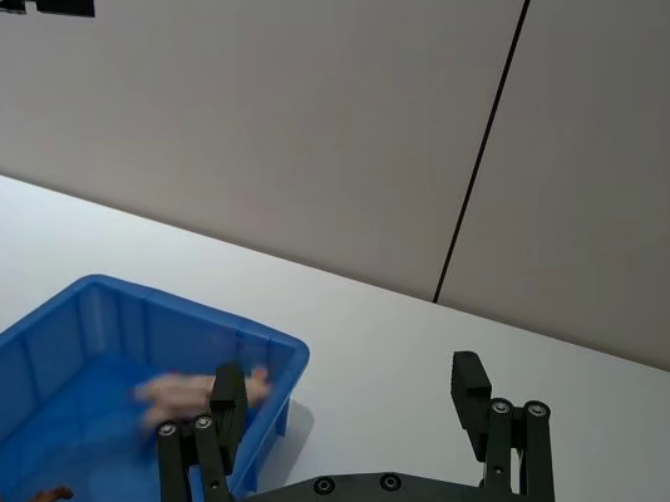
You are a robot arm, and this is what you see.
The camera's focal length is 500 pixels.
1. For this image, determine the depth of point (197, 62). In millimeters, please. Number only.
486
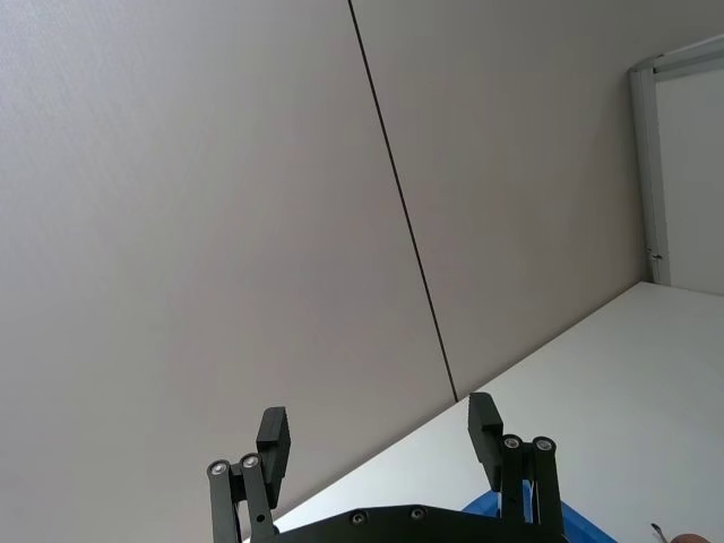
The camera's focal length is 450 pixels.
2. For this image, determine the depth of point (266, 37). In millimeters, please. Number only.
444
